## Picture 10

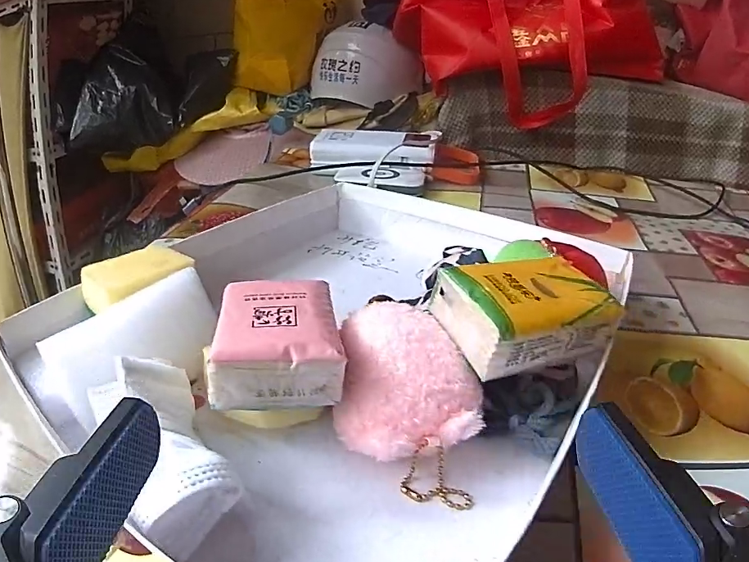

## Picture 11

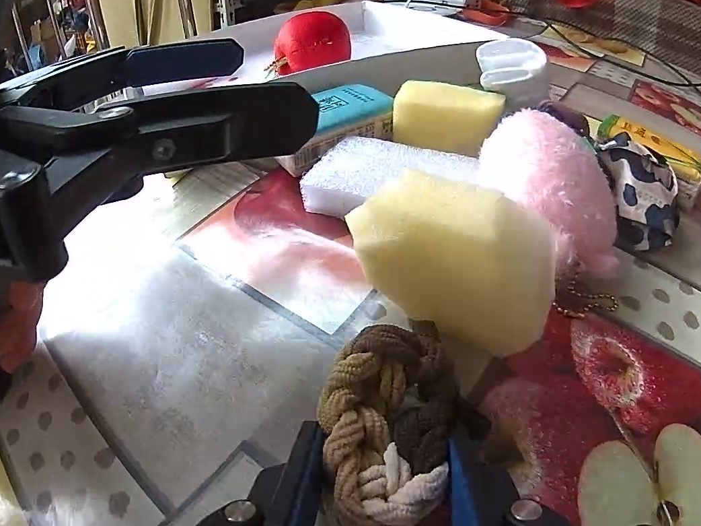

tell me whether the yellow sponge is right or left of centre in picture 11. Right
